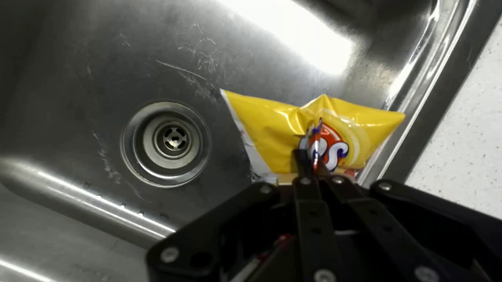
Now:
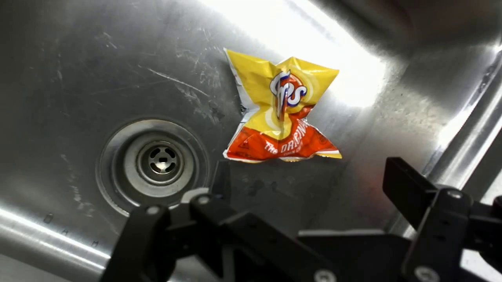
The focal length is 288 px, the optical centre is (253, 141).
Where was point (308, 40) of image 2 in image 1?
[285, 26]
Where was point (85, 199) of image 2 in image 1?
[113, 169]
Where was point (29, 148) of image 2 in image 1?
[69, 129]
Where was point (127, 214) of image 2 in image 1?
[147, 181]
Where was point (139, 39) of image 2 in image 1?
[147, 37]
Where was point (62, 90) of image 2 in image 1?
[91, 82]
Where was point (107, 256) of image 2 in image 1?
[135, 214]
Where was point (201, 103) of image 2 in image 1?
[200, 85]
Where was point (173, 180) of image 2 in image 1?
[184, 155]
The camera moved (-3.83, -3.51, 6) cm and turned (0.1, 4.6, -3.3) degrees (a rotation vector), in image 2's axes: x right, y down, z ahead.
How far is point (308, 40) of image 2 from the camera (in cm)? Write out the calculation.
In image 1: (285, 26)
Lens distortion: small
With the camera's turn undone = (285, 26) rotated by (-0.1, -4.6, 3.3) degrees = (268, 29)
Shift in x = 268 − 308 = -40 px
Pixels from centre = 268 − 253 = 15 px
Depth = (focal length × move right − pixels from centre × move ahead) / shift = (288 × (-3.83) − 15 × 6) / (-40) = (-1103.04 − 90) / (-40) = -1193.04 / (-40) = 29.8 cm
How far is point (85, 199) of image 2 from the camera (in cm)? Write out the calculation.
In image 1: (113, 169)
Lens distortion: small
With the camera's turn undone = (113, 169) rotated by (-0.1, -4.6, 3.3) degrees = (82, 162)
Shift in y = 162 − 199 = -37 px
Pixels from centre = 162 − 141 = 21 px
Depth = (focal length × move down − pixels from centre × move ahead) / shift = (288 × (-3.51) − 21 × 6) / (-37) = (-1010.88 − 126) / (-37) = -1136.88 / (-37) = 30.7 cm
